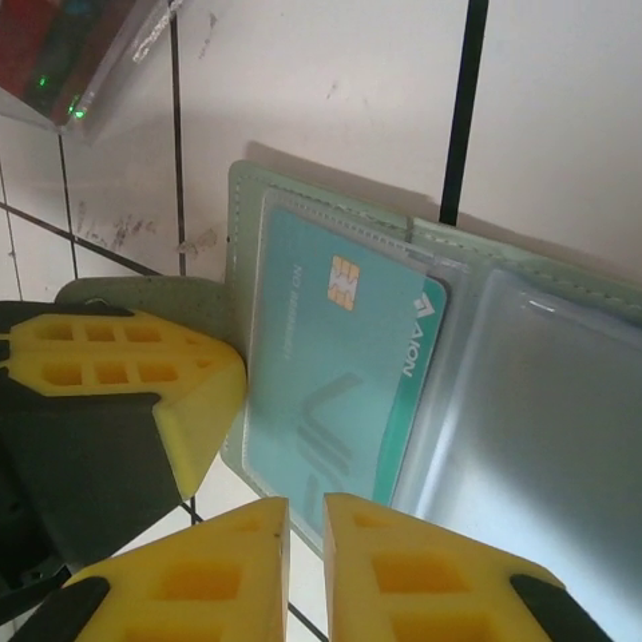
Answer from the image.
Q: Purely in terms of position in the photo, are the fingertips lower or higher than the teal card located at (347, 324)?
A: lower
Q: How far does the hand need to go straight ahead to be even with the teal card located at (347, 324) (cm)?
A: 4.3 centimetres
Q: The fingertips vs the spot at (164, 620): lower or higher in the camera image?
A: higher
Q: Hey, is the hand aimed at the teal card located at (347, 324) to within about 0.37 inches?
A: nope
